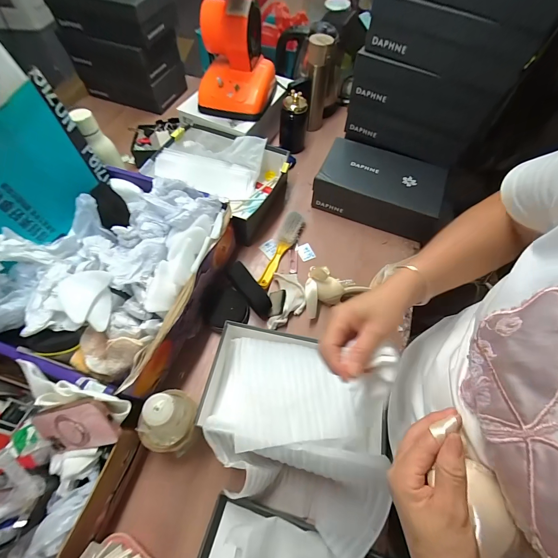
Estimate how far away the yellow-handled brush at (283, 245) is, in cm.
68.8
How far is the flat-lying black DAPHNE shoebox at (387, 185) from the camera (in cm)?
74.9
